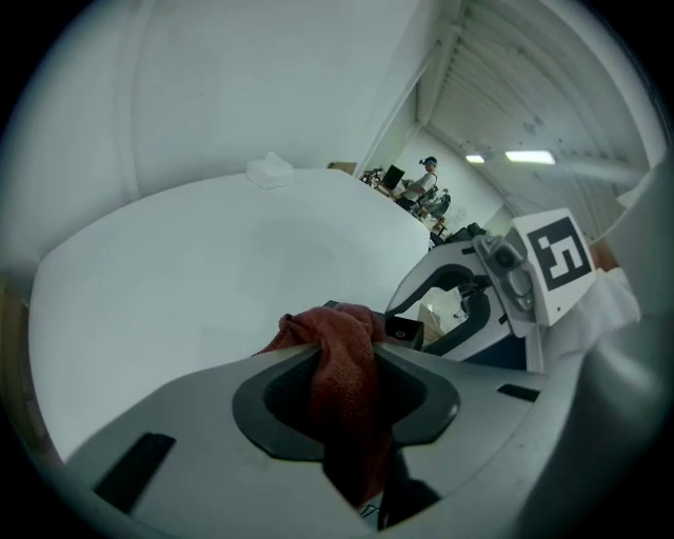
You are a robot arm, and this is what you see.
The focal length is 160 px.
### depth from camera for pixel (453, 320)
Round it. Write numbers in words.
two hundred four centimetres

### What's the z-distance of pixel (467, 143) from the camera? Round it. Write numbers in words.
three hundred nine centimetres

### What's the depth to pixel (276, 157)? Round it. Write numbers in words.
thirty-six centimetres

